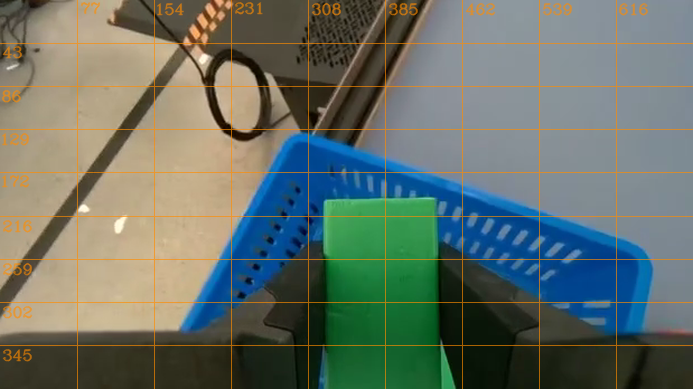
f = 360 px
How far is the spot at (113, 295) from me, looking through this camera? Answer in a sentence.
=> It's roughly 112.1 cm from the lens.
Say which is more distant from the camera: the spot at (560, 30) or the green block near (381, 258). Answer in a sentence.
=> It would be the spot at (560, 30).
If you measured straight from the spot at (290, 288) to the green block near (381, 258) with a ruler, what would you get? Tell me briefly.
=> 2.8 cm or so.
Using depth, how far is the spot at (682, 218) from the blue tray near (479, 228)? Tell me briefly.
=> Around 11.0 cm.
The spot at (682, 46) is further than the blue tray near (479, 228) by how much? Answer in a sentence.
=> That's about 5.4 cm.
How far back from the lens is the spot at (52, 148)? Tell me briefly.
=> 141.9 cm, roughly.
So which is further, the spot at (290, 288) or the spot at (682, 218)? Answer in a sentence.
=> The spot at (682, 218) is more distant.
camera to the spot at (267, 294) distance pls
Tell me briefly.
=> Close to 7.3 cm.
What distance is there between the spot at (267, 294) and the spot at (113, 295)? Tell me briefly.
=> About 130.1 cm apart.
